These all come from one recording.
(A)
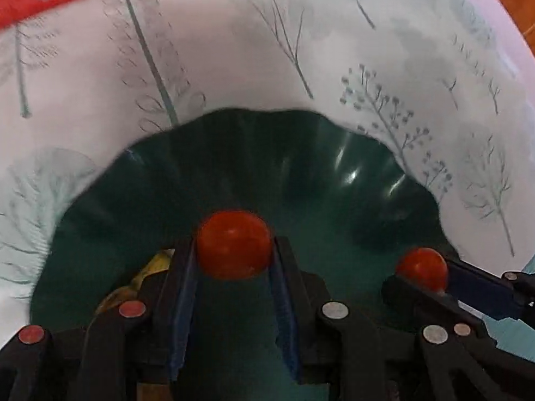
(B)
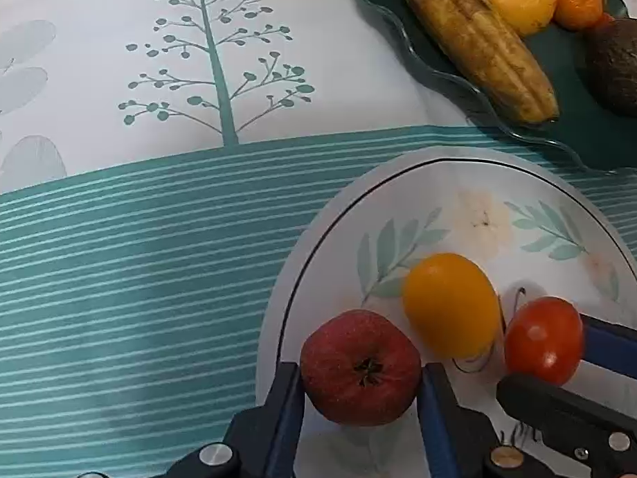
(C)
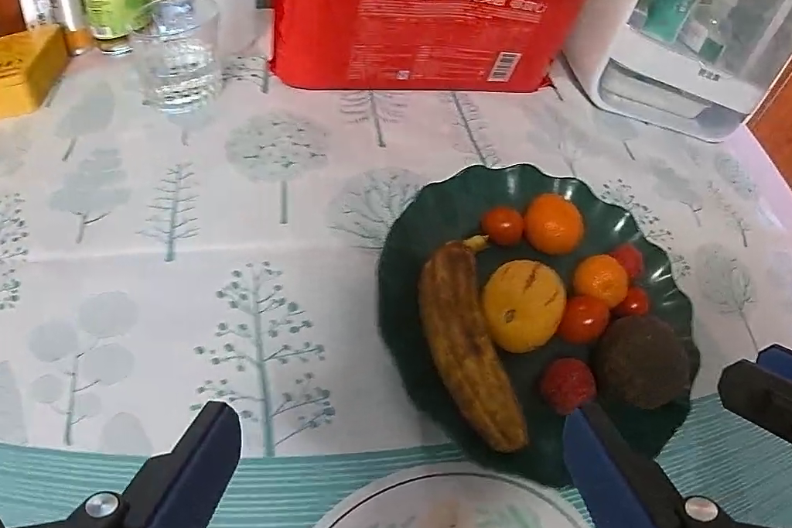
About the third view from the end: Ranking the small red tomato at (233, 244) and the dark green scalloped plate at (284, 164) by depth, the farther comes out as the dark green scalloped plate.
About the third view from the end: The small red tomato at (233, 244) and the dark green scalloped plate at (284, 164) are 8cm apart.
